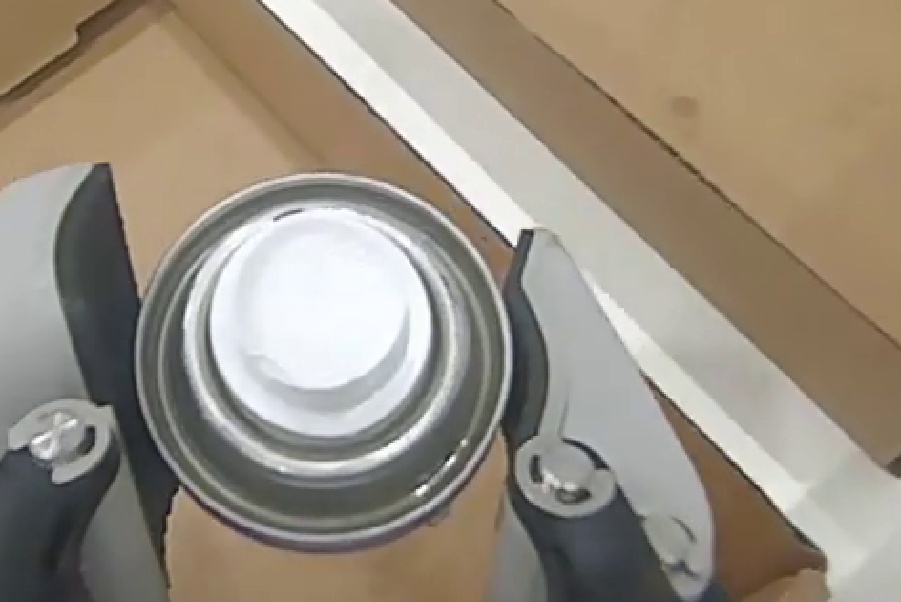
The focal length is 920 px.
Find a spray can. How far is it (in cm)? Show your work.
Position in the image: (321, 335)
Edges: (141, 317), (503, 407)
Apparent size = √((503 − 141)² + (407 − 317)²) = 373 px
Actual size ≈ 4.6 cm
Distance from the camera = focal length × actual size / apparent size = 920 × 4.6 / 373 = 11.3 cm
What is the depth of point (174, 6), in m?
0.337
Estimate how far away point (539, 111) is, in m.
0.271
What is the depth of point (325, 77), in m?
0.243
